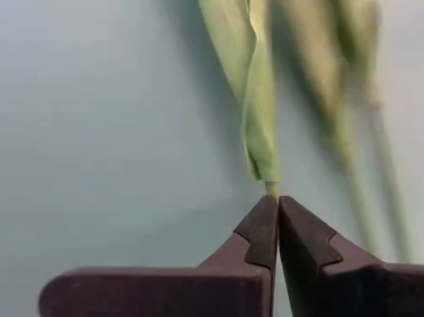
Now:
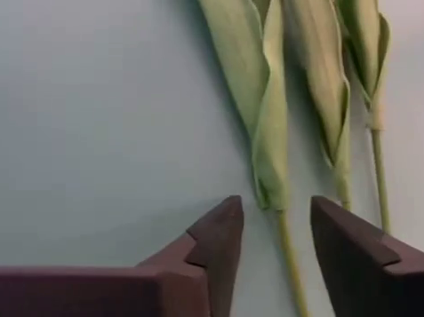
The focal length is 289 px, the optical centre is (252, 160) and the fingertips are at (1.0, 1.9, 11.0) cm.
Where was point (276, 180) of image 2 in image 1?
[265, 149]
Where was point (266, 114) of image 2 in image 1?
[253, 83]
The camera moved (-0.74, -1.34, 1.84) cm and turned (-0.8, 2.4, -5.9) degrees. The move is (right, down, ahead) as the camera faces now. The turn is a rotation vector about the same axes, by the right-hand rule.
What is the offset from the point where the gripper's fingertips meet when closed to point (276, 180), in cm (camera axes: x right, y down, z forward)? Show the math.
Same point in image 1: (265, 149)
Lens distortion: small
Without the rotation = (265, 149) rotated by (0.8, -2.4, 5.9) degrees = (254, 146)
Shift in y = 146 − 180 = -34 px
Pixels from centre = 146 − 160 = -14 px
Depth = (focal length × move down − pixels from centre × move ahead) / shift = (289 × (-1.34) − (-14) × 1.84) / (-34) = (-387.26 − (-25.76)) / (-34) = -361.5 / (-34) = 10.6 cm
Right of the camera = (x − centre x) × depth / focal length = (276 − 252) × 10.6 / 289 = 0.9 cm
Down from the camera = (y − centre y) × depth / focal length = (180 − 160) × 10.6 / 289 = 0.7 cm
Offset = (right, down, depth) − fingertips = (0.9, 0.7, 10.6) − (1.0, 1.9, 11.0) = (-0.1, -1.2, -0.4) cm
Is that point where the fingertips would close? maybe
